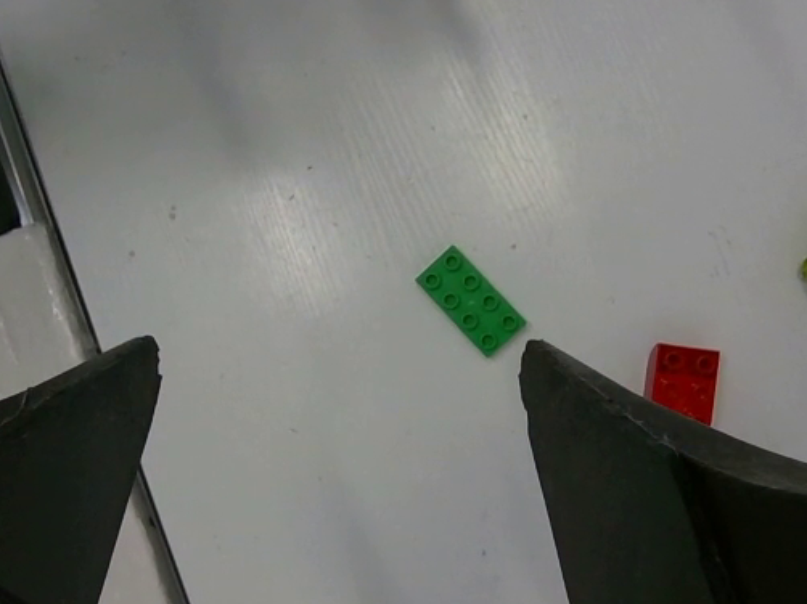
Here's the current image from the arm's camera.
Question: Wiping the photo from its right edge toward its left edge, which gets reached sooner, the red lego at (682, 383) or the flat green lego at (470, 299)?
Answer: the red lego

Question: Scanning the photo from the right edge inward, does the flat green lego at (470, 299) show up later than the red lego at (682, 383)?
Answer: yes

